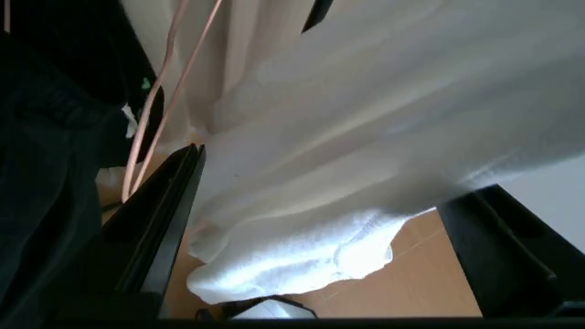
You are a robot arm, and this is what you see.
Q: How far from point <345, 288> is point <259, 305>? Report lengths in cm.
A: 49.0
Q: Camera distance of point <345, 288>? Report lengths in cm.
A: 125.0
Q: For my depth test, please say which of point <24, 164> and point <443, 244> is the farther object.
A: point <443, 244>
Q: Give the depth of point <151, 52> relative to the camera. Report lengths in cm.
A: 64.3
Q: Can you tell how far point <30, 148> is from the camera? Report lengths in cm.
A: 21.4
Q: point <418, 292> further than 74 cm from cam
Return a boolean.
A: true
